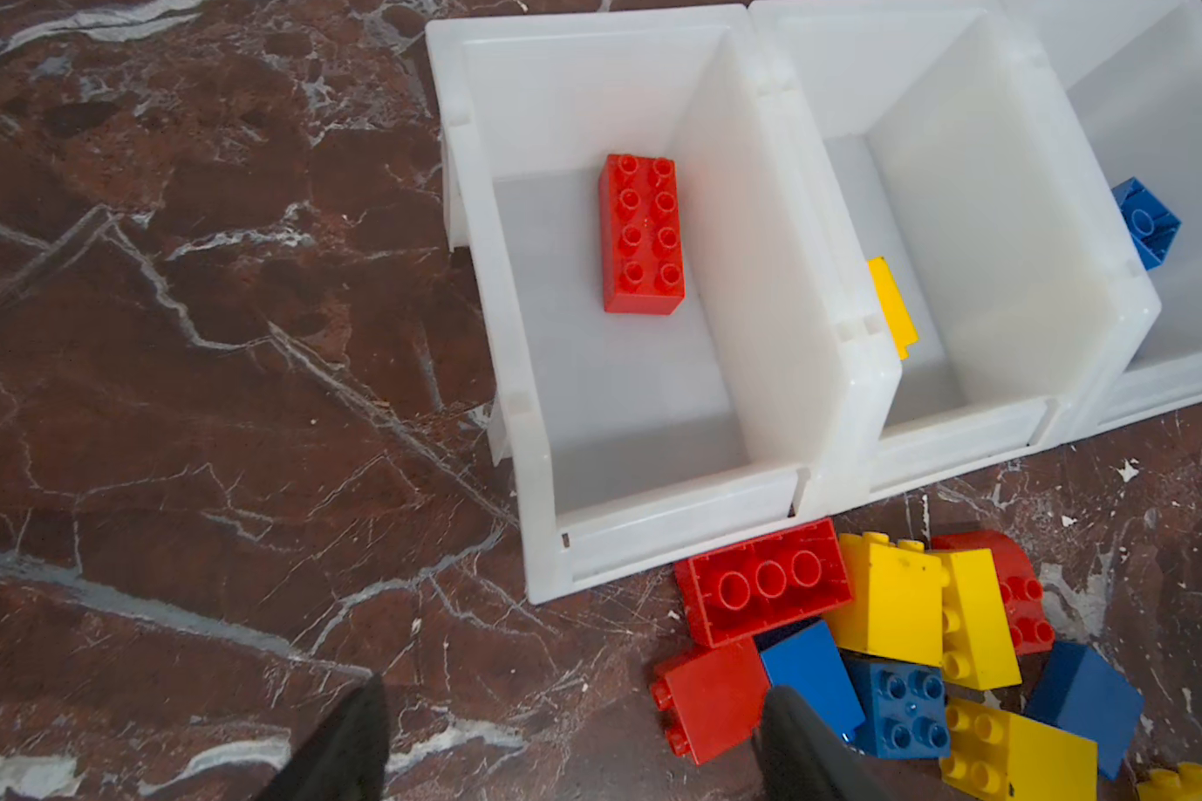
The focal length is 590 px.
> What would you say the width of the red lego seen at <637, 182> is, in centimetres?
3.4 centimetres.
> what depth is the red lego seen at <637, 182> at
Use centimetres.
26.3 centimetres.
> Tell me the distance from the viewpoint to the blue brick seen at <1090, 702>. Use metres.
0.250 metres.
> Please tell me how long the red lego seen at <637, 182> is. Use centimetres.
6.5 centimetres.
